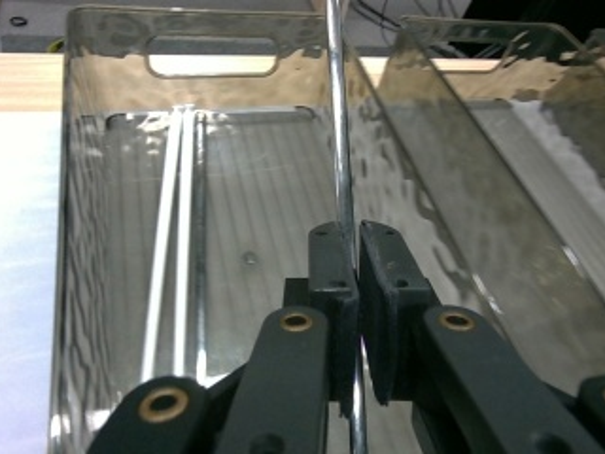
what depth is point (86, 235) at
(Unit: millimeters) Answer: It's about 175 mm away.
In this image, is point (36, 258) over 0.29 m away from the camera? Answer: No.
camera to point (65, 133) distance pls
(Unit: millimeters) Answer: It's 169 mm away.
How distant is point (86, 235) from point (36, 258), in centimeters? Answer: It comes to 6.3 cm.
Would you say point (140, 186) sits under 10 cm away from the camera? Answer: No.
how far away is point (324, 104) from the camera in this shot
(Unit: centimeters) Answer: The depth is 30.4 cm.
